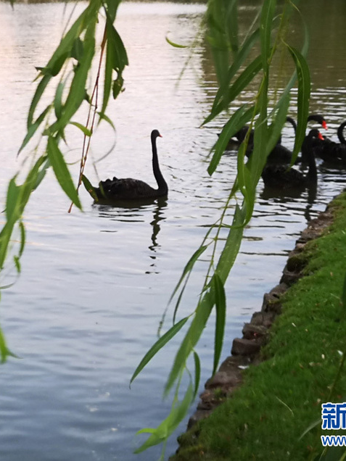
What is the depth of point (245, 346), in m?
5.613
